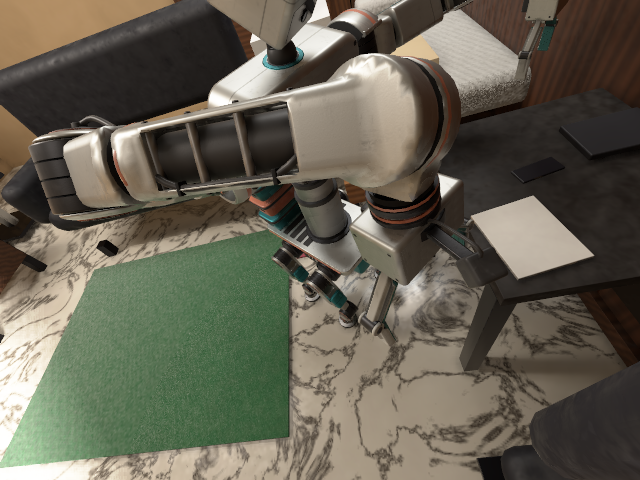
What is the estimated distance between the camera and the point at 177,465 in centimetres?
136.3

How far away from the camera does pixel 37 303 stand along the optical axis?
2.302 m

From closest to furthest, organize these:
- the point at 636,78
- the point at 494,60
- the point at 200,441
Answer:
the point at 636,78
the point at 200,441
the point at 494,60

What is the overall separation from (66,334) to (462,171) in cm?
256.1

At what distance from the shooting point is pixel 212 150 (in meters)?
0.234

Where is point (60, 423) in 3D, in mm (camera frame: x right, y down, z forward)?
(-1419, 1003, 1620)

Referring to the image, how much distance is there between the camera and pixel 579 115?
984 millimetres

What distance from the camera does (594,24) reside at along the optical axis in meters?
1.012

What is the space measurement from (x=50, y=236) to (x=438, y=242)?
373.3cm

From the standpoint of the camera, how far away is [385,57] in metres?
0.170

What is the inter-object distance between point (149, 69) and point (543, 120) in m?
2.054

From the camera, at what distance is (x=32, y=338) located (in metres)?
2.089

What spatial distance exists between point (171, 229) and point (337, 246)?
5.879 feet

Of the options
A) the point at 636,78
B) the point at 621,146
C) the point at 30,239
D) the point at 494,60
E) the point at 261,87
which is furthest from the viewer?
the point at 30,239

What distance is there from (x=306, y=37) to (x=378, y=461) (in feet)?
4.870

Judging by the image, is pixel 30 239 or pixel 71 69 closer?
pixel 71 69

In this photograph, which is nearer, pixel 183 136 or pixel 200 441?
pixel 183 136

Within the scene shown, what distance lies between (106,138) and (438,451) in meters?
1.434

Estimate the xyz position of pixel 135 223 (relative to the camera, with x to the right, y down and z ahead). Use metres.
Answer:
(-1.622, -0.145, 2.605)

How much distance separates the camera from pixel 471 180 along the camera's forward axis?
3.078 ft

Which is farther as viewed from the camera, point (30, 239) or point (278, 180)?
point (30, 239)

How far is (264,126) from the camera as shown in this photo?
8.64 inches

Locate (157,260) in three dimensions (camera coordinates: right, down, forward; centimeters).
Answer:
(-121.2, 15.3, 221.0)
